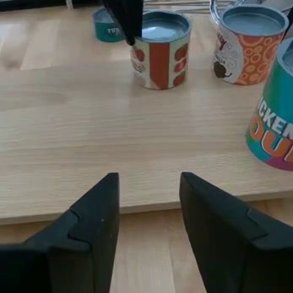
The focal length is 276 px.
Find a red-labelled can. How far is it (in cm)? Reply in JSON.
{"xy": [162, 50], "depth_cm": 26.1}
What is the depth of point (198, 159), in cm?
24.1
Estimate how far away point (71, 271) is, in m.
0.041
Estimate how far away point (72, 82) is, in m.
0.321
